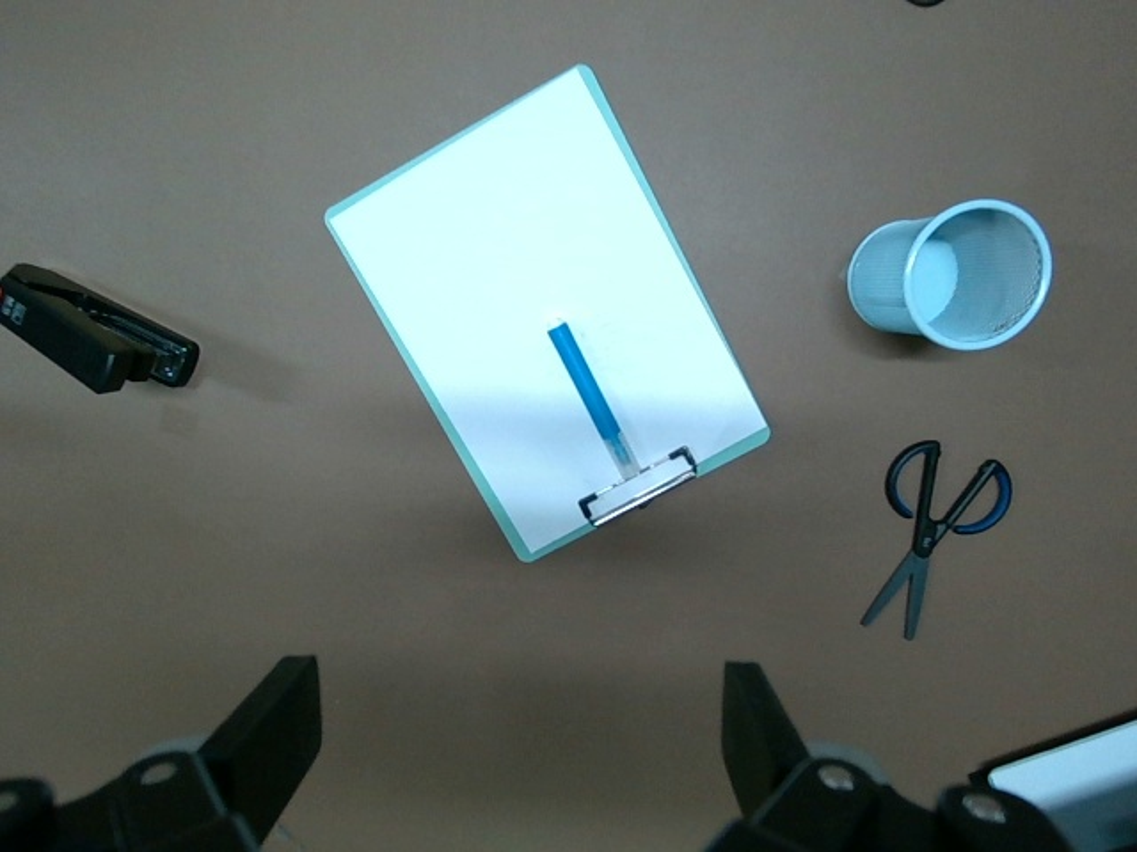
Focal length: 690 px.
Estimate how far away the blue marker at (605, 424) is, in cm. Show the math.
True span ≈ 13.0 cm
Endpoints: (556, 327), (633, 477)
Apparent span = √((633 − 556)² + (477 − 327)²) = 169 px
Distance from the camera = focal length × true span ÷ apparent span = 690 × 13.0 ÷ 169 = 53.1 cm
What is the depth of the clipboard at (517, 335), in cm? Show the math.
True span ≈ 22.1 cm
Endpoints: (421, 387), (680, 249)
Apparent span = √((680 − 421)² + (387 − 249)²) = 293 px
Distance from the camera = focal length × true span ÷ apparent span = 690 × 22.1 ÷ 293 = 52.0 cm
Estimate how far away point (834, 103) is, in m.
0.488
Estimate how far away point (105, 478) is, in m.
0.549
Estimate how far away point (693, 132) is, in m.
0.494
